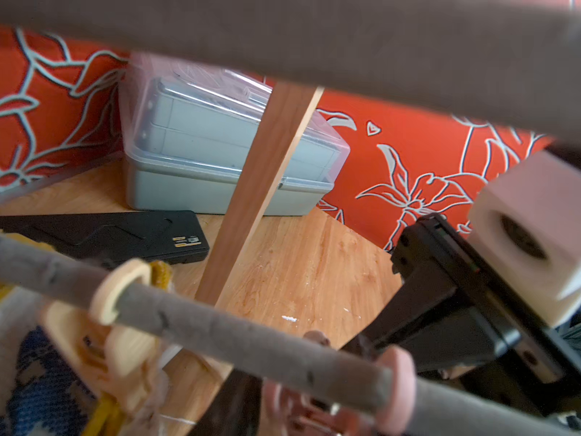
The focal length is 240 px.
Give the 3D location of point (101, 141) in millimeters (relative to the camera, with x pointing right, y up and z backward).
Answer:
(-341, 130, -462)

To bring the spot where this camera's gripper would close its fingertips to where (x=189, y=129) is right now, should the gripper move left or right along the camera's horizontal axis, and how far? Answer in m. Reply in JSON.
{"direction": "left", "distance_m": 0.149}

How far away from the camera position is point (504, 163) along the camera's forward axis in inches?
23.99

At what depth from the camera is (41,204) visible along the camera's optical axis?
354mm

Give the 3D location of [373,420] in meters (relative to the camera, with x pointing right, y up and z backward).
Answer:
(0.022, -0.050, -0.065)

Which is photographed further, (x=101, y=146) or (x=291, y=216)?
(x=291, y=216)

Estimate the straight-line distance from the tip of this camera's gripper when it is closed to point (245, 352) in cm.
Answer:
4.5

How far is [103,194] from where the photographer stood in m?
0.410

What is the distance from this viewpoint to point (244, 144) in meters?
0.399

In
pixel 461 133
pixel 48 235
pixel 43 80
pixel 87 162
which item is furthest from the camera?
pixel 461 133

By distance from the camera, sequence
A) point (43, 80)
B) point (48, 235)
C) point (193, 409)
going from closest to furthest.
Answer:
point (193, 409)
point (48, 235)
point (43, 80)

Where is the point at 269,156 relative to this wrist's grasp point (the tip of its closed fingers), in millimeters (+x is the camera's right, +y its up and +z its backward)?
(-21, 90, -80)

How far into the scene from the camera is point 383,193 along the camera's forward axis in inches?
28.63

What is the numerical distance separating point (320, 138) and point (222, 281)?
332 millimetres

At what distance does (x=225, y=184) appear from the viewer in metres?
0.426

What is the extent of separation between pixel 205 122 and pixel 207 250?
0.605ft

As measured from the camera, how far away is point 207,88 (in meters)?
0.359

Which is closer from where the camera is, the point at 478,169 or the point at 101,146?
the point at 101,146

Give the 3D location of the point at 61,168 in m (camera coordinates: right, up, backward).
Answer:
(-0.370, 0.077, -0.419)

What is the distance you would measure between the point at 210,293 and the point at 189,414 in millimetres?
126

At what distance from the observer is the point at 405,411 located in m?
0.062

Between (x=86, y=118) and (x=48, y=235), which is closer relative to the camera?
(x=48, y=235)

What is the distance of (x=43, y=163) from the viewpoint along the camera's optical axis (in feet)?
1.272

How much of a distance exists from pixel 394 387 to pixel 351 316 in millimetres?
468

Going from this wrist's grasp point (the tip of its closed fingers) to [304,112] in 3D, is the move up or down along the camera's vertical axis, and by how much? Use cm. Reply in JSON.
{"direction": "up", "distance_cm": 11.0}

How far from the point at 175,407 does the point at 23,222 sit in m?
0.264

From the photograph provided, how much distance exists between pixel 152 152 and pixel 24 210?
0.169 m
